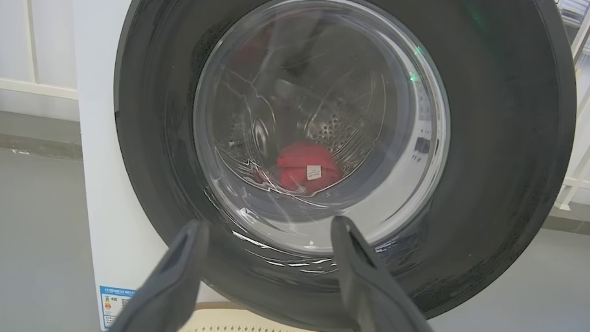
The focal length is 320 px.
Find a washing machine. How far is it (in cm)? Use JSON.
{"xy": [321, 82], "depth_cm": 43.3}
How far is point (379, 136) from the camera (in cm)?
45.7
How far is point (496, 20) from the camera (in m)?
0.240
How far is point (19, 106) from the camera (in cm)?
107.3
